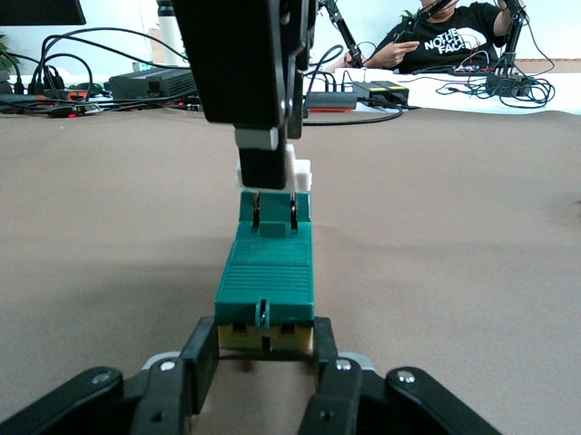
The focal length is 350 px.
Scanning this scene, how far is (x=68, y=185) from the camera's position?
34.1 cm

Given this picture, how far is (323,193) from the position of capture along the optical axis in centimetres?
31.6

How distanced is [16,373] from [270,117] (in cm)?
15.6

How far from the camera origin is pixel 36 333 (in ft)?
0.57

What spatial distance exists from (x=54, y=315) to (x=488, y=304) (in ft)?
0.76

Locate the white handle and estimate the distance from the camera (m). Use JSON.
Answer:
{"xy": [300, 173], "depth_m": 0.203}

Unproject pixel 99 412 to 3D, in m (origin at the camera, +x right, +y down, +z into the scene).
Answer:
(-0.056, 0.056, 0.101)

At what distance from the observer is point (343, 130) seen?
502mm

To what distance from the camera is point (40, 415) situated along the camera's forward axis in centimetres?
9.1

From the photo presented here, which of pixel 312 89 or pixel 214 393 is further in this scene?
pixel 312 89

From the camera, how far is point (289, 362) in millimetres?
155

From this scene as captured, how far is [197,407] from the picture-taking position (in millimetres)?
126

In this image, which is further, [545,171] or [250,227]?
[545,171]

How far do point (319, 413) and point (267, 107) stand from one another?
102 millimetres

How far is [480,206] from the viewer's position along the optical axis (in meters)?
0.29

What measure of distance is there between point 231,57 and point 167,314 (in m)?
0.13

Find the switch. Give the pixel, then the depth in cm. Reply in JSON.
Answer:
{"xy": [269, 271], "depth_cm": 16.3}

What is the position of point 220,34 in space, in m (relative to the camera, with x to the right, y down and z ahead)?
(-0.024, -0.062, 0.116)

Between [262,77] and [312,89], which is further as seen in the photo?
[312,89]
